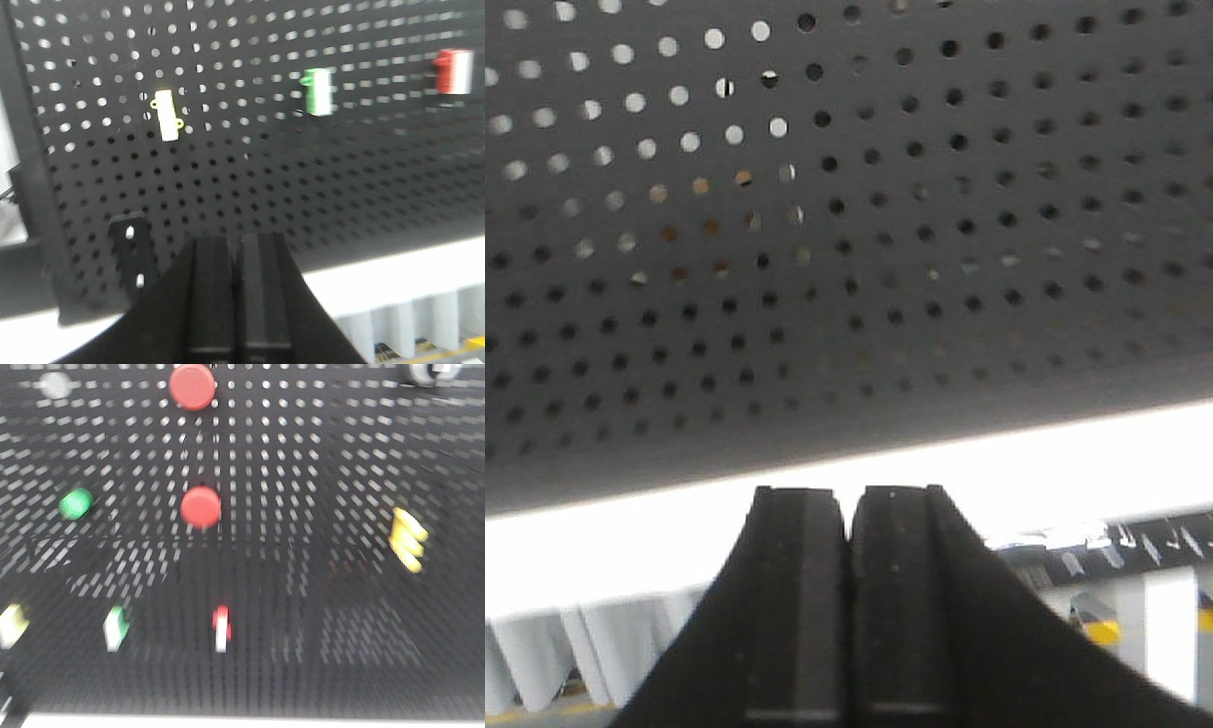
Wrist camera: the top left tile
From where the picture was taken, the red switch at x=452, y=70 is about 12.9 in away.
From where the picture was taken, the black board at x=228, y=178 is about 13.0 in away.
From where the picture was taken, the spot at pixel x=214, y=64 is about 12.1 in away.
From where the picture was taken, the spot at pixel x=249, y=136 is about 12.8 in away.
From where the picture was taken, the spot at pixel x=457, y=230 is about 15.2 in away.
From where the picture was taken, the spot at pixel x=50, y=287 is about 13.8 in away.
